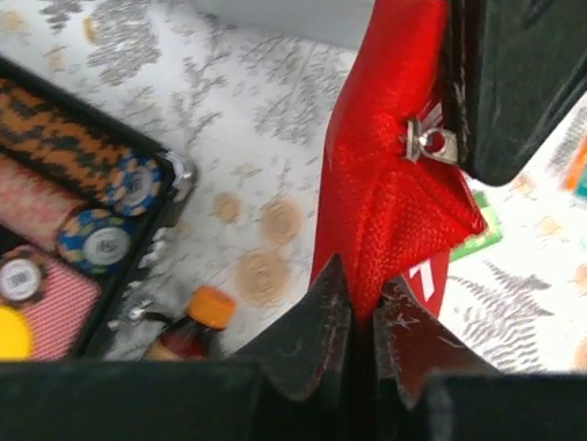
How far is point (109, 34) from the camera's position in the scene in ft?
1.413

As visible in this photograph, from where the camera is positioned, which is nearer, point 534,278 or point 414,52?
point 414,52

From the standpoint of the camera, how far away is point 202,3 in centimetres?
37.8

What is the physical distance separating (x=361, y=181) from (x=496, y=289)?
1.000 ft

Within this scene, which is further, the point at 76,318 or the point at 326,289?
the point at 76,318

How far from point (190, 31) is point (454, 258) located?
0.244 meters

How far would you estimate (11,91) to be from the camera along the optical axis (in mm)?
404

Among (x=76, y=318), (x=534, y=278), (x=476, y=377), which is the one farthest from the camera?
(x=76, y=318)

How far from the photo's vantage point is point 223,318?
385 millimetres

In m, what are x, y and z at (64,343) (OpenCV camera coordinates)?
(-0.151, 0.082, 0.414)

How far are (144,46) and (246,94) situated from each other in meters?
0.082

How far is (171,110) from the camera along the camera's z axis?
42.3 centimetres

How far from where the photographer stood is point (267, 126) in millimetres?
411

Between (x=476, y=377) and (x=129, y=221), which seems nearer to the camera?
(x=476, y=377)

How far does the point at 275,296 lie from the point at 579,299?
0.208 meters

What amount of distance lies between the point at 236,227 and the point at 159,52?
0.448 ft

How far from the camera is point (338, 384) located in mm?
73

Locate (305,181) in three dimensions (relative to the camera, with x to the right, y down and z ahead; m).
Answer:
(0.010, -0.028, 0.408)

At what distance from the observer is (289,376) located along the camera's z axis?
76mm

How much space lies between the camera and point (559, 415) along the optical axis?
1.23 inches

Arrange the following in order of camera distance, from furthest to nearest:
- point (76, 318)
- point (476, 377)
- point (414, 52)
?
1. point (76, 318)
2. point (414, 52)
3. point (476, 377)

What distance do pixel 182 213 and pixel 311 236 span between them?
0.301 feet

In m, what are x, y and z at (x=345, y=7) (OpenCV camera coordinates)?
(0.028, -0.117, 0.314)
